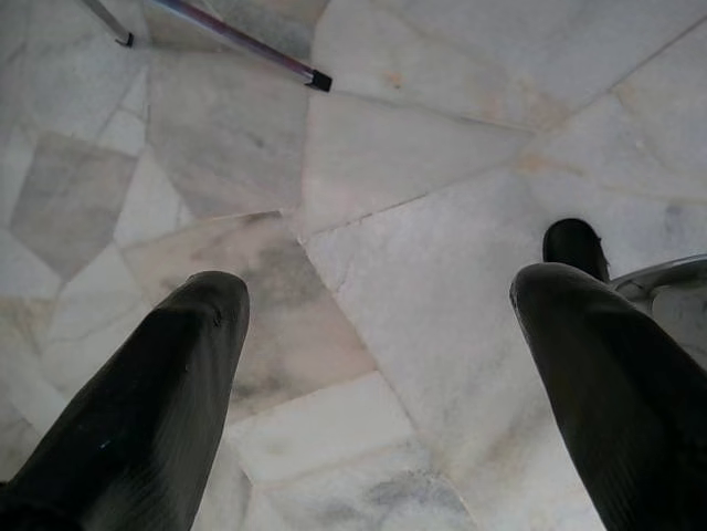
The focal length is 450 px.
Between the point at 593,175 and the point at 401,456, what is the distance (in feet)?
1.537

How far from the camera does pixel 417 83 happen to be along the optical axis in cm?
63.2

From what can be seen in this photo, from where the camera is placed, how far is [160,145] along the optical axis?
768 mm

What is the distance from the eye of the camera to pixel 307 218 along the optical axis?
687 millimetres

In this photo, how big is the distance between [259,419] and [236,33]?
563 mm

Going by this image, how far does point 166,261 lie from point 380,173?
15.89 inches

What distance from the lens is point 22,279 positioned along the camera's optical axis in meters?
0.900

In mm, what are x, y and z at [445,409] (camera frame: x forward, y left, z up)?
(637, -122, -201)

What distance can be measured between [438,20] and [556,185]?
0.280m

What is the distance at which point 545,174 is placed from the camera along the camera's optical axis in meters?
0.593

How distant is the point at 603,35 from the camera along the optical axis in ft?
1.874

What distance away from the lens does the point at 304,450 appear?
0.707 metres

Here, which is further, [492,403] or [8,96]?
[8,96]

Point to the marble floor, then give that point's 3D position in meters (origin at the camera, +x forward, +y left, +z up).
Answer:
(421,144), at (0.633, -0.087, 0.172)

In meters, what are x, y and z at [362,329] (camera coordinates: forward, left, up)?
(0.669, -0.005, -0.092)

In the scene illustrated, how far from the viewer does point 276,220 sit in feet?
2.304

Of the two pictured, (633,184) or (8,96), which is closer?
(633,184)
